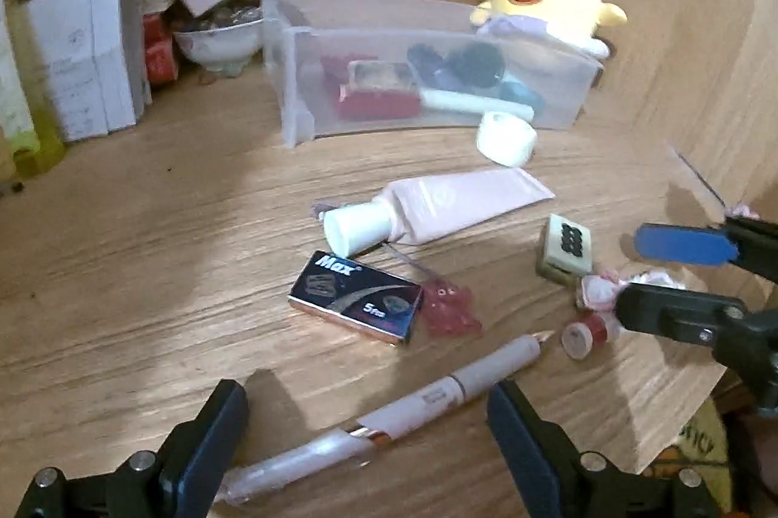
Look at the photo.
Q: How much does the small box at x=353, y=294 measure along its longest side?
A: 0.048 m
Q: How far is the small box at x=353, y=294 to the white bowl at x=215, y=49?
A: 0.287 m
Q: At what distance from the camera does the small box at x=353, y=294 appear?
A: 0.144 m
